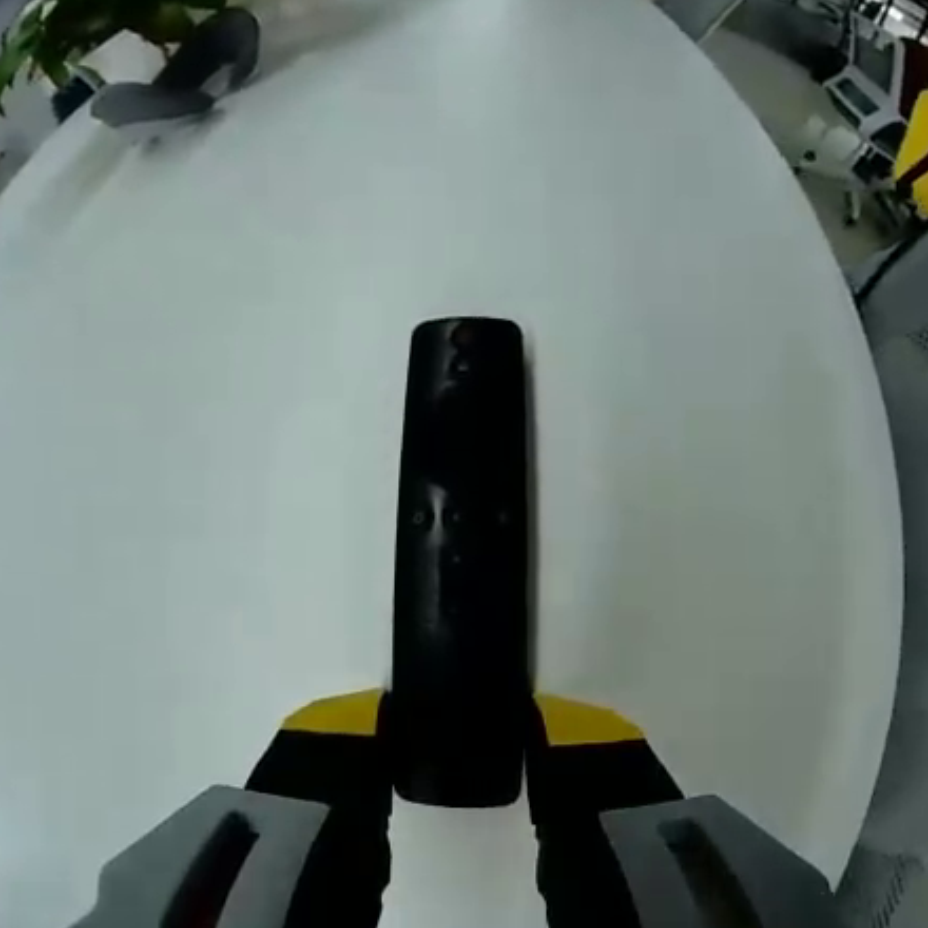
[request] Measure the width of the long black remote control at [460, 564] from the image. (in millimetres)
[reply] 35
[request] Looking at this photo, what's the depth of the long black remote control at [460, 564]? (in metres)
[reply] 0.112
